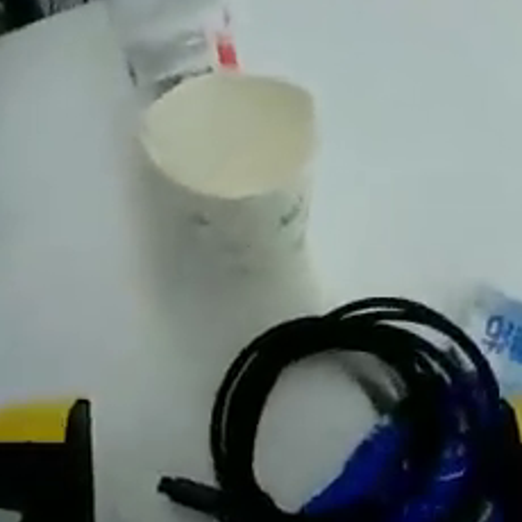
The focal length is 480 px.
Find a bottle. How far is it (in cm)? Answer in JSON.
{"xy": [169, 17], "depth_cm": 19.3}
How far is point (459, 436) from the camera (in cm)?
15.2
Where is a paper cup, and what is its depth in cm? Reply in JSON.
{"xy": [228, 139], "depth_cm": 18.0}
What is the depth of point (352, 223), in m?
0.25
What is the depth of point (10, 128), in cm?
32.5
